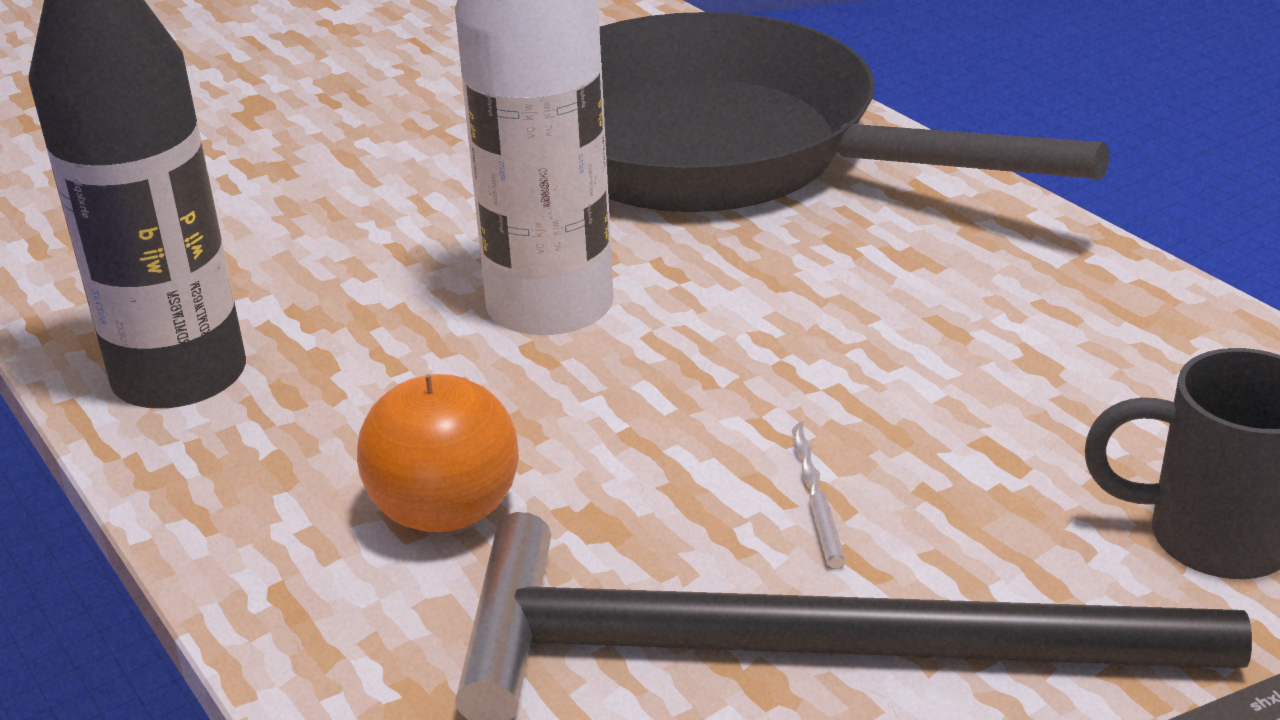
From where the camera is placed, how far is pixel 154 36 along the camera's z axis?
0.817 m

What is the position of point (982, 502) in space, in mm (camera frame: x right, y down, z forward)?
(169, 70, 818)

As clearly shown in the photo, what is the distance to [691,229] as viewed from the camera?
1047 mm

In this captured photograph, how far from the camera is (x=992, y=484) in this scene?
83.0 centimetres

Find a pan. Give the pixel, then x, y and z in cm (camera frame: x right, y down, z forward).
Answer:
(767, 110), at (9.0, -17.6, 117.2)

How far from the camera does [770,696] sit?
2.353ft

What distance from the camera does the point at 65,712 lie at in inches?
78.93

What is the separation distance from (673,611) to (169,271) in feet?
1.090

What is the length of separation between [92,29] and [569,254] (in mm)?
278

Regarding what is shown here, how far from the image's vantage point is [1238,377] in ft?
2.552

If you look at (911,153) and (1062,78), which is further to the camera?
(1062,78)

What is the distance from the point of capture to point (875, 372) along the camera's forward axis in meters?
0.912

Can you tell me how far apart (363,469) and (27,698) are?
4.691 feet

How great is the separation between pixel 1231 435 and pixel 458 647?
35.5cm

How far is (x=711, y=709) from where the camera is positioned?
2.336ft

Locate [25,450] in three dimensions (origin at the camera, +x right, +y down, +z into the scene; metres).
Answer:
(-0.904, 0.133, 2.440)

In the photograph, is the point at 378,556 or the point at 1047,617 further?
the point at 378,556

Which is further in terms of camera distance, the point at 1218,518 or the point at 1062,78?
the point at 1062,78
